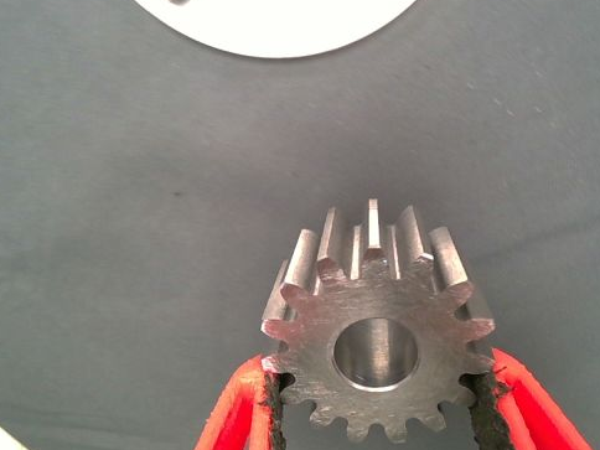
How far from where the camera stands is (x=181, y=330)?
0.673ft

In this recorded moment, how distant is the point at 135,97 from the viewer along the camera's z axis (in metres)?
0.18

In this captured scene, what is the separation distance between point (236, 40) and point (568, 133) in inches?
4.79

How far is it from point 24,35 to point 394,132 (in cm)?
13.7

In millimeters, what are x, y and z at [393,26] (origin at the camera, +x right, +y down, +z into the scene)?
(32, -68, 164)

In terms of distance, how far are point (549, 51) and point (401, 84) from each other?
0.05 meters

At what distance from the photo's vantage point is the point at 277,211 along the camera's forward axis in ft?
0.61

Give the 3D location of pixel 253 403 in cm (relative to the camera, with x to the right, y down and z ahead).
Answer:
(-0.8, 3.0, 8.1)

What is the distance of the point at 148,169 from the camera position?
0.614ft

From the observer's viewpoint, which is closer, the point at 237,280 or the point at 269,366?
the point at 269,366

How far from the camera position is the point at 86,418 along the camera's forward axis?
22.3 cm

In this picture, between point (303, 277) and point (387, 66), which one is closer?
point (303, 277)

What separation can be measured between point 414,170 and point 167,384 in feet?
0.46

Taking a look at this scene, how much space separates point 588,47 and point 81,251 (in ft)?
0.67

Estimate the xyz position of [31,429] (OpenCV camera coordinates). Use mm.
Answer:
(-127, 97, 228)

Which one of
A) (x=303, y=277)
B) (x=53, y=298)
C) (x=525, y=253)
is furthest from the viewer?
(x=53, y=298)

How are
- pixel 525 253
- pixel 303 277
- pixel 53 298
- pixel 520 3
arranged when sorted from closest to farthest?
pixel 303 277 < pixel 520 3 < pixel 525 253 < pixel 53 298

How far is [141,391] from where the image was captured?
0.22 metres

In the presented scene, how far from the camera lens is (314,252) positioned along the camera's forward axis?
0.09m

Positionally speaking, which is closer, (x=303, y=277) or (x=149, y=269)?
(x=303, y=277)

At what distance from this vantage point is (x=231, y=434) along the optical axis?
76mm

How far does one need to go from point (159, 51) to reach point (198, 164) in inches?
1.63

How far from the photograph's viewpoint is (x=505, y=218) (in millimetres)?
178
